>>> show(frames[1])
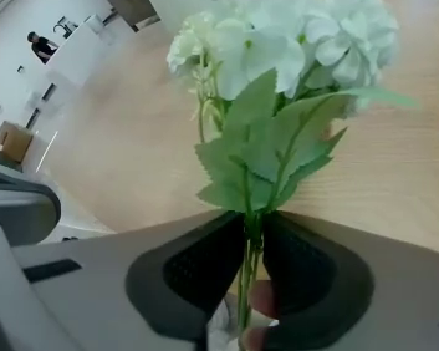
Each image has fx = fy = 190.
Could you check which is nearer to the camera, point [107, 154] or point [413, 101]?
Point [413, 101] is the nearer one.
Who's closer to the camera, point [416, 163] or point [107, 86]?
The closer one is point [416, 163].
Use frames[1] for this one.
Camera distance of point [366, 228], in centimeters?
Looks like 10.7 cm.
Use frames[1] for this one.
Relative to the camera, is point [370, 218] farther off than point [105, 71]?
no
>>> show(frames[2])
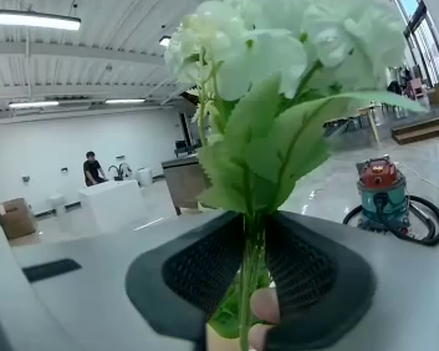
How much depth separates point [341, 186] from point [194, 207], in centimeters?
56.2 cm.
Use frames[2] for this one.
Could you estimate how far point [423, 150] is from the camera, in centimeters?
Around 154.7 cm.
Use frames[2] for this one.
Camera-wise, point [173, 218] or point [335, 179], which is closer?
Point [335, 179].
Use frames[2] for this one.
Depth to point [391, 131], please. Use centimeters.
The camera is 238.7 cm from point [391, 131].
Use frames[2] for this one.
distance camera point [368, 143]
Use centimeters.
Roughly 271.1 cm.
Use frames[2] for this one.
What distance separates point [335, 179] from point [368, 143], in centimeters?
~153.0 cm
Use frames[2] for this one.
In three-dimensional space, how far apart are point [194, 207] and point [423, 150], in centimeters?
About 299.7 cm, straight-line.
